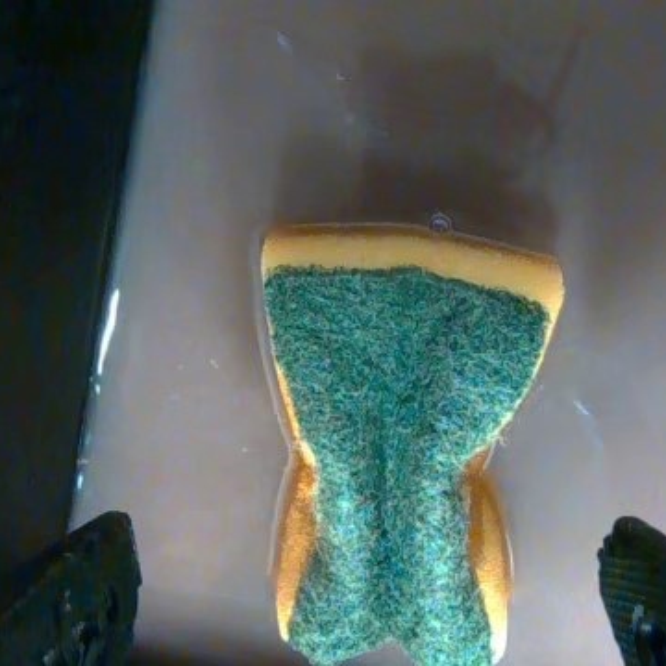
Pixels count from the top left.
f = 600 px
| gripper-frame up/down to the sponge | Up: 2.9 centimetres |
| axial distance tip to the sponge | 2.7 centimetres |
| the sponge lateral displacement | Right: 0.8 centimetres |
